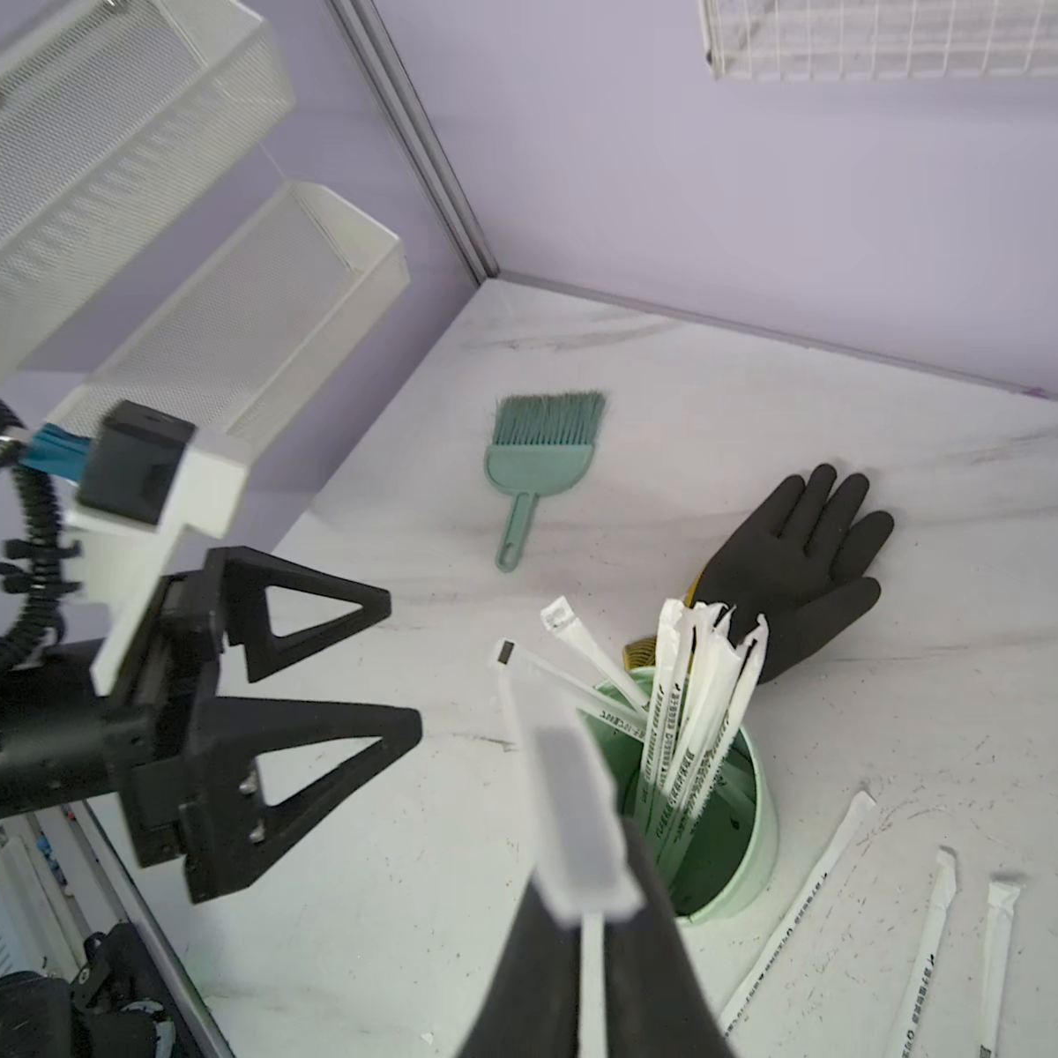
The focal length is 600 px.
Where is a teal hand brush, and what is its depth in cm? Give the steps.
Position in the image: (540, 450)
Opposite edges: (510, 571), (554, 395)
Span in the image = √((554 − 510)² + (571 − 395)²) = 181 px
Real span ≈ 18.5 cm
Distance from the camera = focal length × real span ÷ span in the image = 600 × 18.5 ÷ 181 = 61.3 cm
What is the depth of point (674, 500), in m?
0.537
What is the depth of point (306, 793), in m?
0.225
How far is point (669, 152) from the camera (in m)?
0.531
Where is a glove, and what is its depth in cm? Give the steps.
Position in the image: (787, 567)
Opposite edges: (755, 511), (852, 622)
Span in the image = √((852 − 755)² + (622 − 511)²) = 147 px
Real span ≈ 11.1 cm
Distance from the camera = focal length × real span ÷ span in the image = 600 × 11.1 ÷ 147 = 45.3 cm
